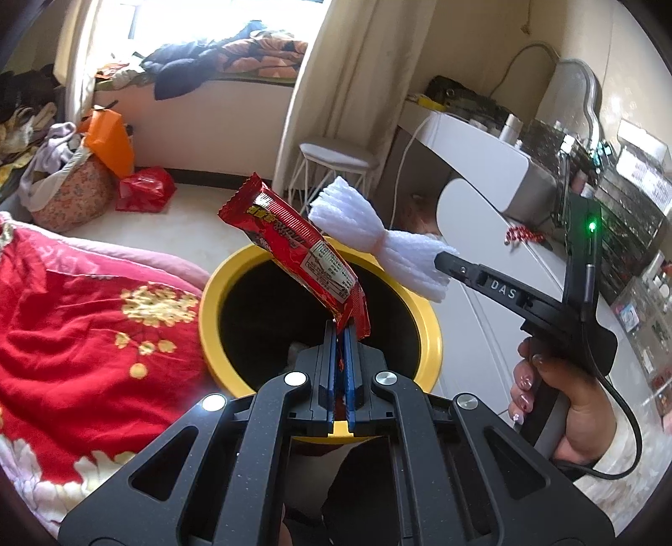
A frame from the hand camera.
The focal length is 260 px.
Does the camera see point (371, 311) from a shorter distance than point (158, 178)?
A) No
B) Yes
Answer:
B)
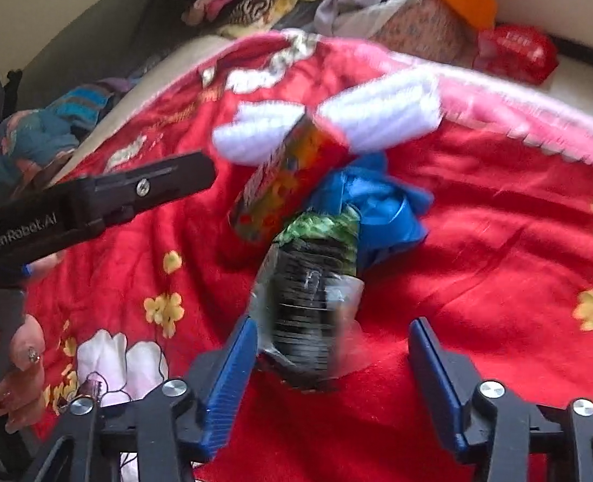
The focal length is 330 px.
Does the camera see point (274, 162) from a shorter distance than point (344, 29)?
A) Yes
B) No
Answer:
A)
